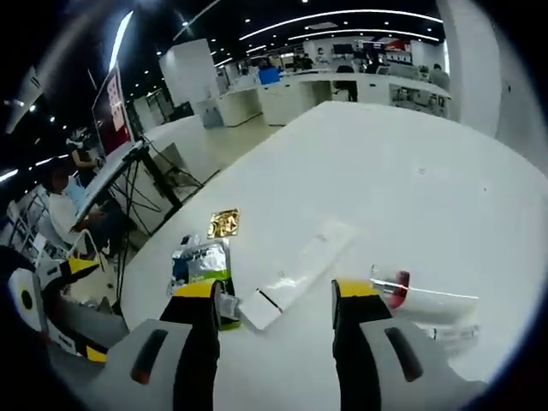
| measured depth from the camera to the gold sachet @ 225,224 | 32.8 cm |
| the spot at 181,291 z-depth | 8.3 cm |
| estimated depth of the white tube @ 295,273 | 22.7 cm |
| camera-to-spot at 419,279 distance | 16.3 cm |
